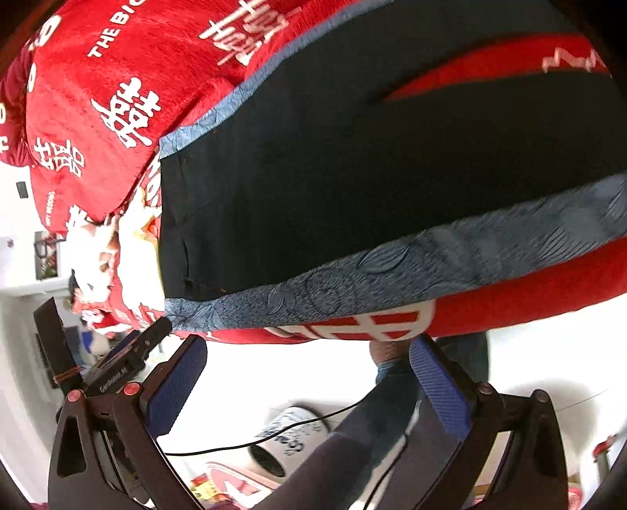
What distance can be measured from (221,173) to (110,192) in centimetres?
72.1

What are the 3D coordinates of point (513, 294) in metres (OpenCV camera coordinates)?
(0.158, 0.021, 0.136)

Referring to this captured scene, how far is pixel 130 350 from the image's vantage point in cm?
13.6

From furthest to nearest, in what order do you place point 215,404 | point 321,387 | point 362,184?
point 215,404
point 321,387
point 362,184

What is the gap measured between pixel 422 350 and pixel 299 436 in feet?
3.042

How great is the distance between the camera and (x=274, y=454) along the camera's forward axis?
2.243 ft

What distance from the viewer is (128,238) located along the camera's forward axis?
622mm

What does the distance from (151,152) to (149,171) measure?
0.096m

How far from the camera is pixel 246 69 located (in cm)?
33.6

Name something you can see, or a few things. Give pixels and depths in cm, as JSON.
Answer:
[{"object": "white patterned cup", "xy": [290, 439], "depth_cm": 75.4}, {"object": "pants", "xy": [353, 177], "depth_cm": 17.8}]

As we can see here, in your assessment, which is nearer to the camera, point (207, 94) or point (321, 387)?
point (207, 94)

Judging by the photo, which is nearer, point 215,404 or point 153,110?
point 153,110

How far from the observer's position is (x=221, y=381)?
1224 millimetres

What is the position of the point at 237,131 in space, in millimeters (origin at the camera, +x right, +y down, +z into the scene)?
(-96, -183, 278)

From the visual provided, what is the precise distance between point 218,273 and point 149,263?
1.059ft

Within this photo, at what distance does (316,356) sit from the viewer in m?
0.876

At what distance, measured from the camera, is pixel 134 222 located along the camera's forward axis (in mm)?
575

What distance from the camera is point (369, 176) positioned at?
168 mm
